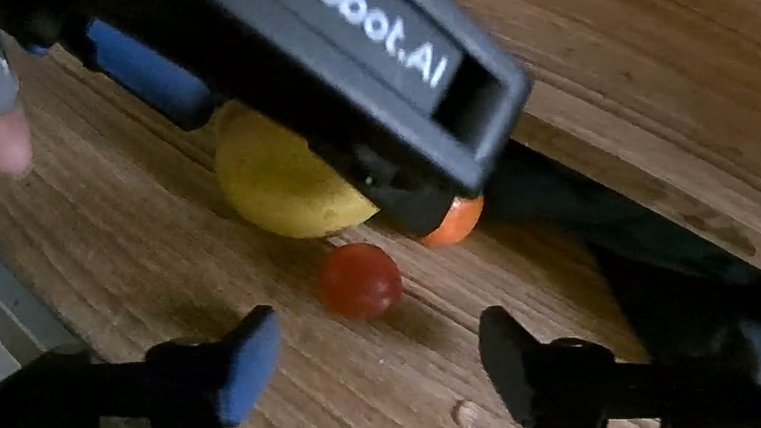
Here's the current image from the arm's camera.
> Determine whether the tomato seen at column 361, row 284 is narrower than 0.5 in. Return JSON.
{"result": false}
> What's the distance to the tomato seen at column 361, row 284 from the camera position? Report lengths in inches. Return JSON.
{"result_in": 6.4}
